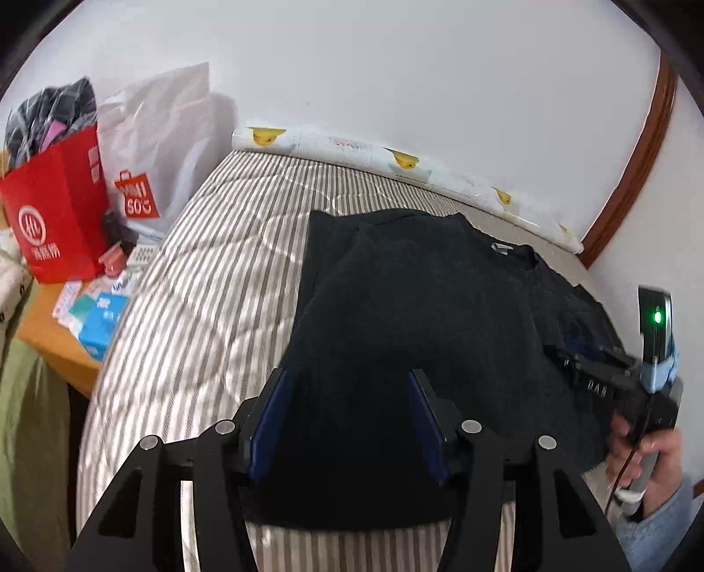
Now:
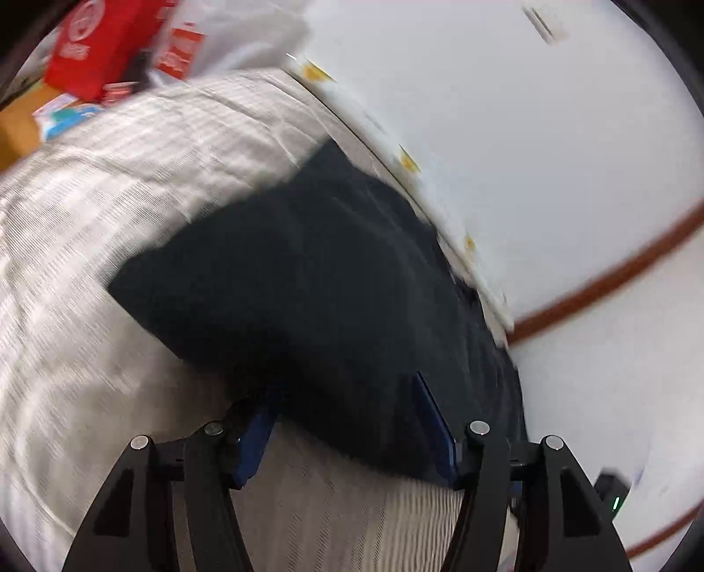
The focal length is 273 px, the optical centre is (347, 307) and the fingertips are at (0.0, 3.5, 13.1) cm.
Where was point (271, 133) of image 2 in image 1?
[266, 245]
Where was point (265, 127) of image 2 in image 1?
[258, 243]
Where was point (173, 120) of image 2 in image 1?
[169, 309]
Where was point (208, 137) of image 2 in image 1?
[208, 303]
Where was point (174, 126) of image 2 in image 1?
[174, 316]
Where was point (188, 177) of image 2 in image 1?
[216, 362]
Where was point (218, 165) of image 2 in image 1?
[232, 328]
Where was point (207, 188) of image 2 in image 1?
[235, 363]
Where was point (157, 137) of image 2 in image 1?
[167, 341]
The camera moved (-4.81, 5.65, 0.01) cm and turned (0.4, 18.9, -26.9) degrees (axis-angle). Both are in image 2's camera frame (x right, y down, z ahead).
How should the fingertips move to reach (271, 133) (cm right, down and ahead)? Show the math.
Match in image 1: (266, 245)
Lens distortion: too large to triangulate
Depth by eye ≈ 20.5 cm
Right of the camera ≈ -6.9 cm
Down from the camera ≈ -15.9 cm
Offset = (right, down, depth) − fingertips = (-6.9, -15.9, 20.5) − (0.0, 3.5, 13.1) = (-6.9, -19.4, 7.4) cm
Between the fingers? no
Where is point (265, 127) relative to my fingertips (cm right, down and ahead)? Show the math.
Match in image 1: (258, 243)
Lens distortion: too large to triangulate
Depth by eye ≈ 20.3 cm
Right of the camera ≈ -7.5 cm
Down from the camera ≈ -16.5 cm
Offset = (right, down, depth) − fingertips = (-7.5, -16.5, 20.3) − (0.0, 3.5, 13.1) = (-7.5, -20.0, 7.2) cm
Between the fingers? no
